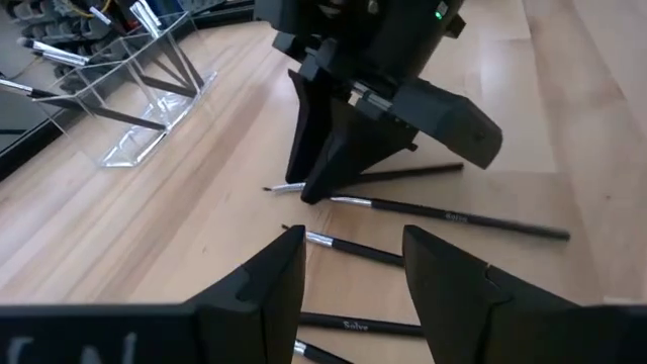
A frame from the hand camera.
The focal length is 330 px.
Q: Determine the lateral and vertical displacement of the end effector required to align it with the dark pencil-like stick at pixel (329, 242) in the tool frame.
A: left by 9 millimetres, down by 45 millimetres
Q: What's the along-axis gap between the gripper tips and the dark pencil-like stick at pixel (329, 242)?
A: 80 millimetres
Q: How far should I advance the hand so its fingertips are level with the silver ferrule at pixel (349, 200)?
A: 108 millimetres
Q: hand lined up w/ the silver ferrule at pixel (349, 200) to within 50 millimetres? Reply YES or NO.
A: YES
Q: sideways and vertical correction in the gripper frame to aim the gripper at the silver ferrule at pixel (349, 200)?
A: right by 5 millimetres, down by 30 millimetres
